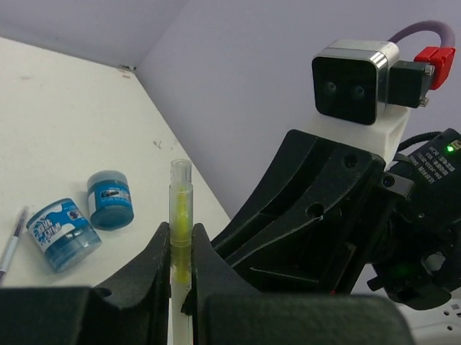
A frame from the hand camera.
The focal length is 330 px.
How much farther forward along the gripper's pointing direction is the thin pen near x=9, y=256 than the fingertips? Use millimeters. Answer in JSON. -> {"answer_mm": 117}
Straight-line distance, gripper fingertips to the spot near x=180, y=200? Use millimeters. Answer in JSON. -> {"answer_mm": 30}
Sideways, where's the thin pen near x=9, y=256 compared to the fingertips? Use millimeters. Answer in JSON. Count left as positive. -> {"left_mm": 210}
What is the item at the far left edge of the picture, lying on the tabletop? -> It is a thin, pen-like stick that is partly cut off by the edge of the picture.
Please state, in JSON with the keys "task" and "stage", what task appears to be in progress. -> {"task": "picking up or moving a slender object with a gripper", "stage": "the object appears to be held between the fingers"}
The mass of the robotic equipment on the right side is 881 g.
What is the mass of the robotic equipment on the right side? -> The mass of the robotic equipment on the right side is 881 g.
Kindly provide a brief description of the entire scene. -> A pale tabletop stands against a plain grey wall, with two blue-labelled cylinders and a thin stick resting on it. In the foreground, dark gripper fingers surround an upright, slender white and yellow object. Black and silver robotic equipment with a red connector occupies the right side.
